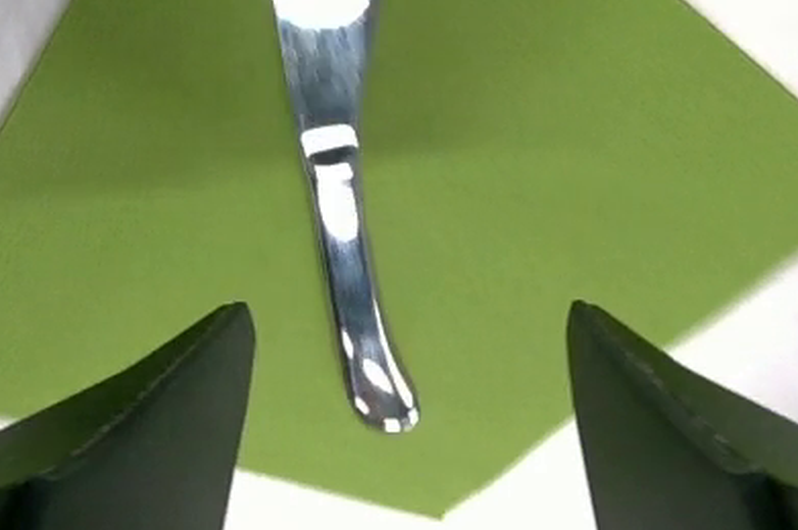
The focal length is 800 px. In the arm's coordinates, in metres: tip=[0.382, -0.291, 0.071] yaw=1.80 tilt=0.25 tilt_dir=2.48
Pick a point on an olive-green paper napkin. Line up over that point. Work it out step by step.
Olive-green paper napkin: pixel (578, 192)
Going straight down, the gripper lands at: (367, 155)
Gap right in the image: about 0.054 m
Gap up in the image: about -0.019 m
Image right, in the arm's axes = (cos(yaw), sin(yaw)) = (cos(1.80), sin(1.80)) = (-0.227, 0.974)
Image up, in the arm's axes = (-sin(yaw), cos(yaw)) = (-0.974, -0.227)
Move = gap right * image right + gap up * image up = 0.054 * (-0.227, 0.974) + (-0.019) * (-0.974, -0.227) = (0.006, 0.057) m
Target = tip + move = (0.382, -0.291) + (0.006, 0.057) = (0.388, -0.234) m
Length of the move = sqrt(0.006^2 + 0.057^2) = 0.057 m
Lined up before moving (within 0.02 m)? 0.057 >= 0.02, so no
